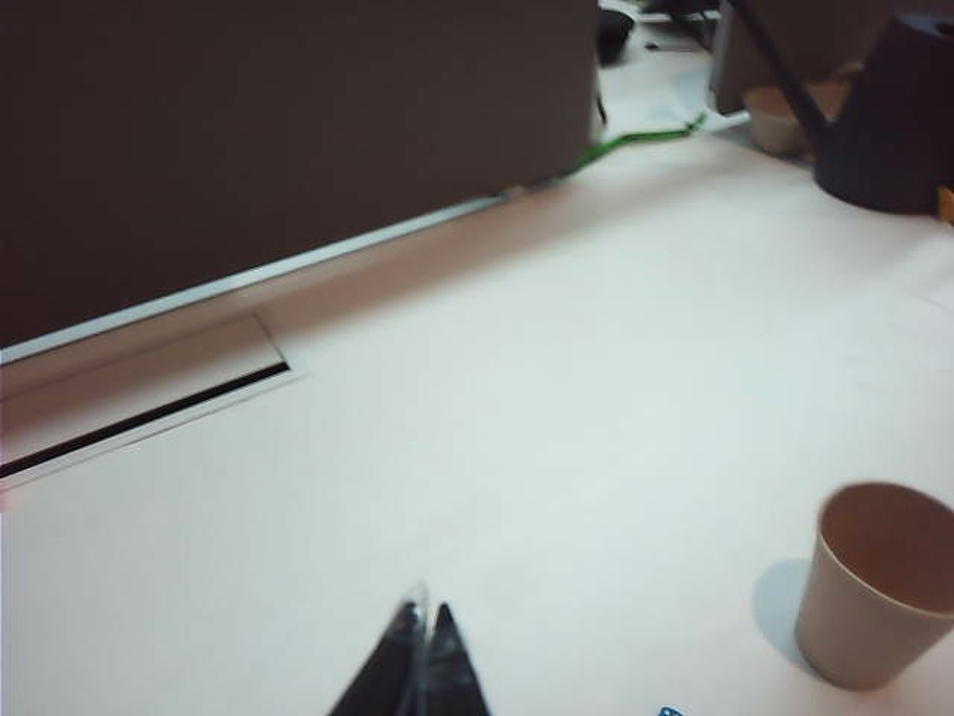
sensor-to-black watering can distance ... 70.2 cm.
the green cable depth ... 85.5 cm.
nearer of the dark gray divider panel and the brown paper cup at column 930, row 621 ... The brown paper cup.
